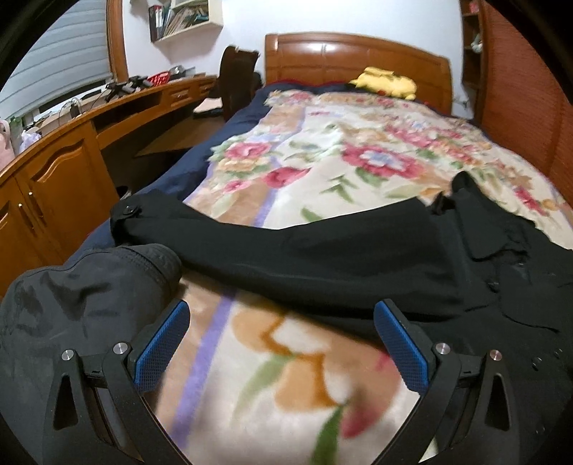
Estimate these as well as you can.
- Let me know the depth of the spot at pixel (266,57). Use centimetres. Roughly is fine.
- It's about 114cm away.
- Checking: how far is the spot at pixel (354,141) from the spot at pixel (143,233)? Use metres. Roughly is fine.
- 0.49m
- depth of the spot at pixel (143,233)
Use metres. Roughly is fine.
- 0.23m, roughly.
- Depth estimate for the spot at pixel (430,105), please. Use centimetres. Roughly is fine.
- Approximately 103cm.
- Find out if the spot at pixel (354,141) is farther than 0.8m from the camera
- No.
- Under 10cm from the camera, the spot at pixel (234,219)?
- No.
